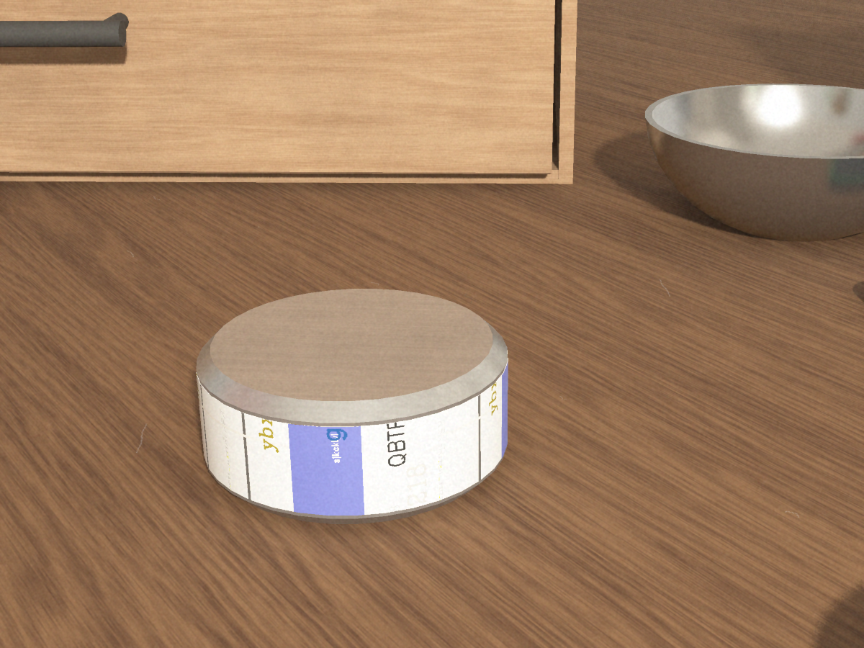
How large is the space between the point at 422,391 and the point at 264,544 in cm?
5.5

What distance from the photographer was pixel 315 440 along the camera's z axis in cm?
32.3

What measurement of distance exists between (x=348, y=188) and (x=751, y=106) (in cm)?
18.8

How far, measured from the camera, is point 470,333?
0.360 metres

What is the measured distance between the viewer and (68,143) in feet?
2.003

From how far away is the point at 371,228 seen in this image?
556 mm

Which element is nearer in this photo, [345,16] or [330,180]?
[345,16]

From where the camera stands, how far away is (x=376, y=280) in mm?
499

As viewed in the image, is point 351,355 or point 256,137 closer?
point 351,355

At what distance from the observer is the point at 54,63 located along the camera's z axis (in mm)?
596

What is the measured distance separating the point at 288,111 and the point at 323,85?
0.82 inches

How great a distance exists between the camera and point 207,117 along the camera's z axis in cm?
60.1

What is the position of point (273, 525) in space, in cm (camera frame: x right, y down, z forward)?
(-4.1, 5.2, 33.6)

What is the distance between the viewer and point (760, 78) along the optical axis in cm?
81.3

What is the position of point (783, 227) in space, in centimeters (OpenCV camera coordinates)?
(13.7, -3.8, 51.2)

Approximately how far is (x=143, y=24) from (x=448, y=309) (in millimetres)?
280

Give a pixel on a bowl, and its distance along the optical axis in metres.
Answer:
[763, 178], 0.493 metres

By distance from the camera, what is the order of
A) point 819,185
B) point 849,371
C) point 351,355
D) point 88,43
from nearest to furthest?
point 351,355
point 849,371
point 819,185
point 88,43
